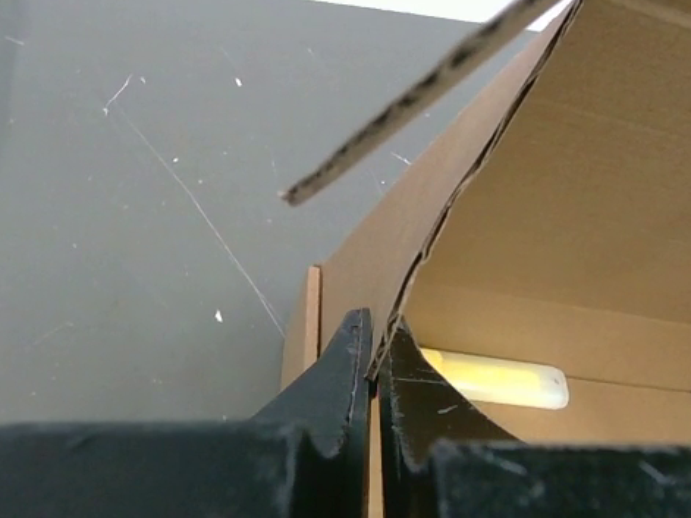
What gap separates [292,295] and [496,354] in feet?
0.367

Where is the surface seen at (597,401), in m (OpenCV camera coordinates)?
(0.141, 0.079, 0.313)

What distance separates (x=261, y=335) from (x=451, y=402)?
0.680ft

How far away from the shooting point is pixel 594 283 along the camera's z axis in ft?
0.763

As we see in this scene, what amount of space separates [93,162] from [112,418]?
0.489 feet

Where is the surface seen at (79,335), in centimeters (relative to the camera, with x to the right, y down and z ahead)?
(-11.8, 3.4, 26.0)

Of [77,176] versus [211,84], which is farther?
[211,84]

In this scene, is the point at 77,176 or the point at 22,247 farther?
the point at 77,176

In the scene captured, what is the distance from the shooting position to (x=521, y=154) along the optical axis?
6.01 inches

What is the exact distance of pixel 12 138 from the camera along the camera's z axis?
1.033 ft

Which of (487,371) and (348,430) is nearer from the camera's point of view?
(348,430)

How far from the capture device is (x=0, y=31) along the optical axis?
0.362 m

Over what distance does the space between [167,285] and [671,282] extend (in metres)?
0.229

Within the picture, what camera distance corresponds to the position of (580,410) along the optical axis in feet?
1.004

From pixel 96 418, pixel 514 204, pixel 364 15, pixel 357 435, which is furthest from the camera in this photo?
pixel 364 15

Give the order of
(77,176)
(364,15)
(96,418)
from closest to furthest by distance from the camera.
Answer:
(96,418) < (77,176) < (364,15)

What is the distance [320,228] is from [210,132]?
9.5 cm

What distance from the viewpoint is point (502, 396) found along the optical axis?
0.292m

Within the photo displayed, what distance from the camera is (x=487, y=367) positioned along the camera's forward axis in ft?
0.973

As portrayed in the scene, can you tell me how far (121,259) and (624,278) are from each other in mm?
233

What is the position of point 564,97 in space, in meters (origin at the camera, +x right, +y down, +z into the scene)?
(0.051, -0.038, 0.131)

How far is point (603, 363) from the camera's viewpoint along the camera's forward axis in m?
0.304

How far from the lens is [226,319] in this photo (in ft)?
0.935
